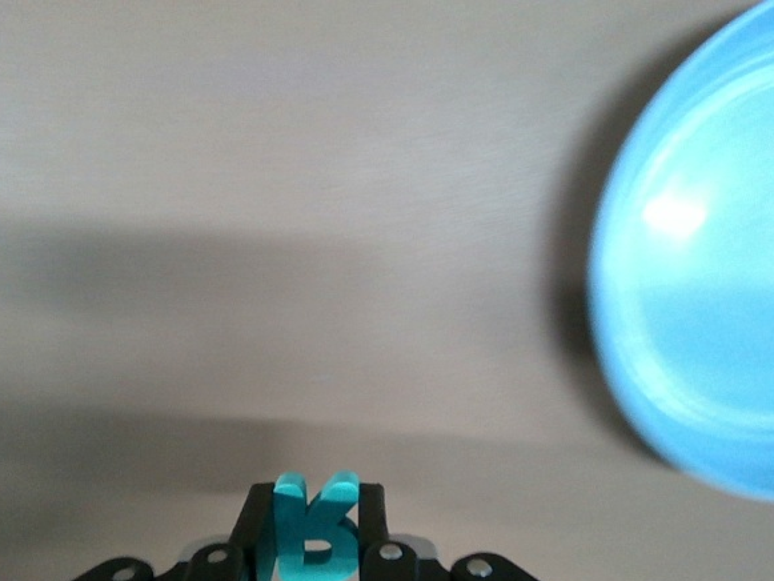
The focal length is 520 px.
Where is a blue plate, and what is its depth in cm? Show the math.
Pixel: (681, 276)
Edge pixels: (681, 67), (681, 468)
Apparent span = 468 - 67 = 401 px
Physical span ≈ 15.0 cm
Distance from the camera = focal length · physical span / apparent span = 520 · 15.0 / 401 = 19.5 cm
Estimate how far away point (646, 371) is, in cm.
21.1
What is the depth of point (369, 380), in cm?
21.4
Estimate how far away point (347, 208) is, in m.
0.201
